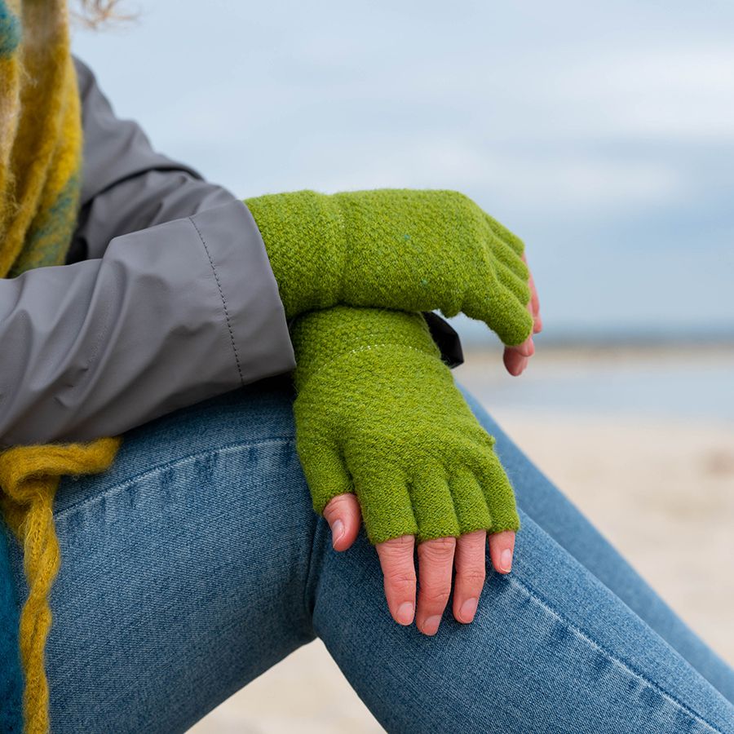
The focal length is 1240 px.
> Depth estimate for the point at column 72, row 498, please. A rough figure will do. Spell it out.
seventy-five centimetres
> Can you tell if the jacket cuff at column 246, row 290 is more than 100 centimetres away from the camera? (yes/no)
no
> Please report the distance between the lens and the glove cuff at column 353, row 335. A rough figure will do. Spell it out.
seventy-eight centimetres
